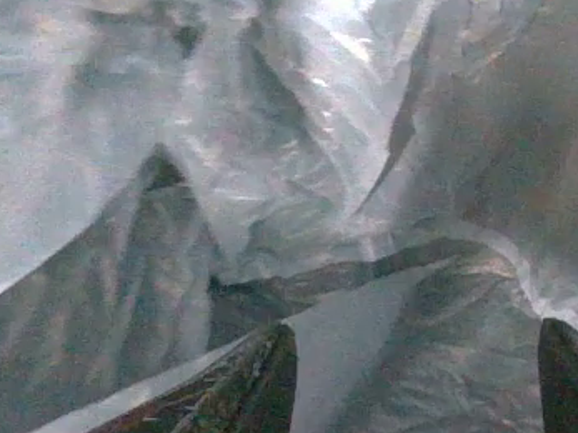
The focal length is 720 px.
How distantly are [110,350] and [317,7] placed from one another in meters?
0.091

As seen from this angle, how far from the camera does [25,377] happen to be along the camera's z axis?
153mm

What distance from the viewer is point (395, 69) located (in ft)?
0.418

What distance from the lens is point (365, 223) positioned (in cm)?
19.0

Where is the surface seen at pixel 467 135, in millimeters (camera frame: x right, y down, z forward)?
(39, -18, 155)

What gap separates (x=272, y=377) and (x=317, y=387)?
7.1 centimetres

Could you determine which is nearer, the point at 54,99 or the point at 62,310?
the point at 54,99

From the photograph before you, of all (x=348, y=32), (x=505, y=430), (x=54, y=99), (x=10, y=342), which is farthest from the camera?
(x=505, y=430)

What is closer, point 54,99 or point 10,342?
point 54,99

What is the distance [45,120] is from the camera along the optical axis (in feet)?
0.324

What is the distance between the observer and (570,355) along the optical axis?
0.377 feet

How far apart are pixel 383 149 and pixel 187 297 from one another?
64 mm

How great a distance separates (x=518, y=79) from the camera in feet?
0.451

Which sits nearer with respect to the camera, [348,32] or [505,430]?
[348,32]

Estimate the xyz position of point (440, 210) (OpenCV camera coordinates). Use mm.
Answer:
(41, -2, 188)

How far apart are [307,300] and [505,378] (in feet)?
0.207

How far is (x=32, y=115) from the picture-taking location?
0.094m

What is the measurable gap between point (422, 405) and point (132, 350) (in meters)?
0.082

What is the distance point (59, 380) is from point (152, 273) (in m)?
0.033

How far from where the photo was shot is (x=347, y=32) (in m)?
0.120

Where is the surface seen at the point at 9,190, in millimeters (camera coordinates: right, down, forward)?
(-33, -3, 97)

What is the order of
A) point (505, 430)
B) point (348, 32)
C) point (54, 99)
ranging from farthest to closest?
point (505, 430)
point (348, 32)
point (54, 99)

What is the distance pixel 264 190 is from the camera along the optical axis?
0.168 meters
